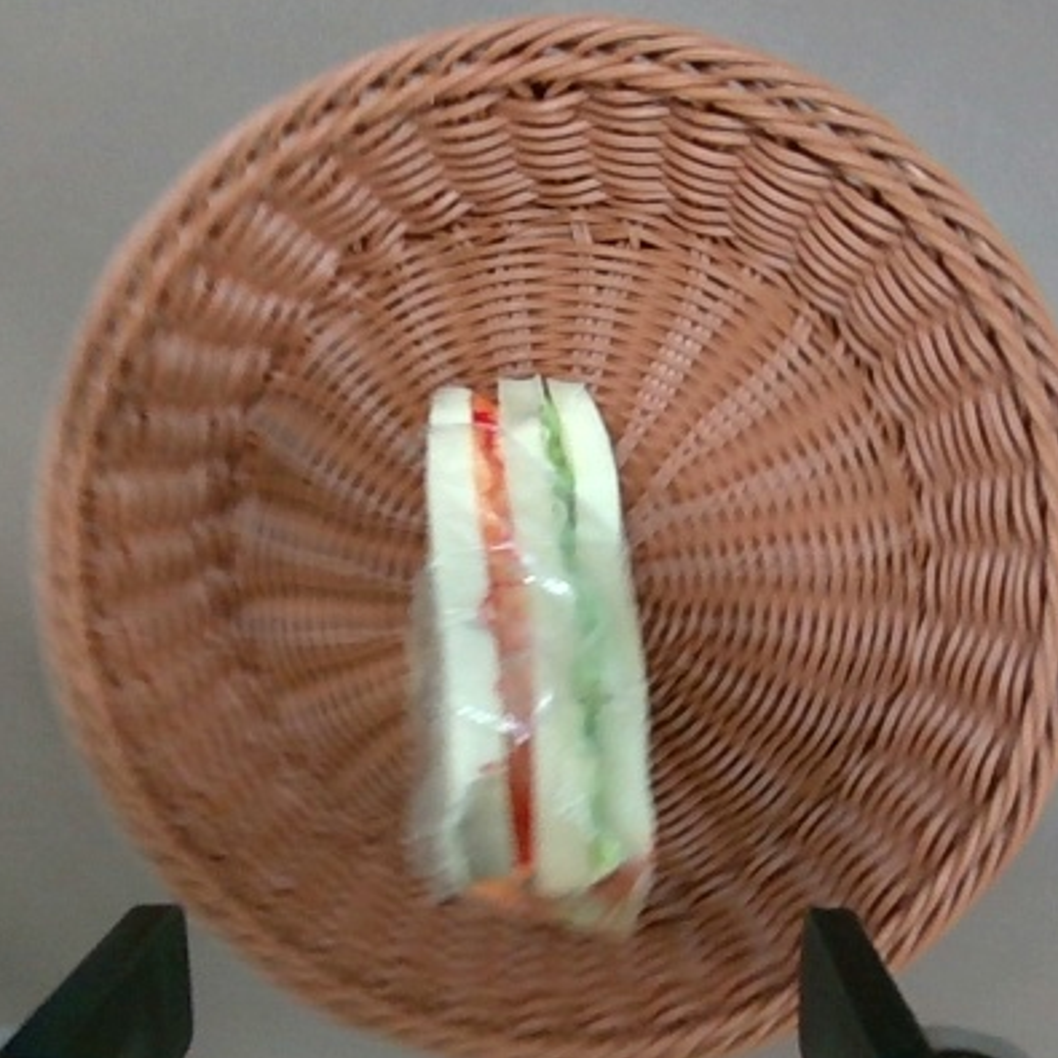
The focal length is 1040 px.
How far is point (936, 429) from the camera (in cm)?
29.7
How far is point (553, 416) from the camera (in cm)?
28.6
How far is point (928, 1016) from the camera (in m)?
0.36
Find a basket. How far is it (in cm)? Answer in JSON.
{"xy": [922, 550], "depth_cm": 31.3}
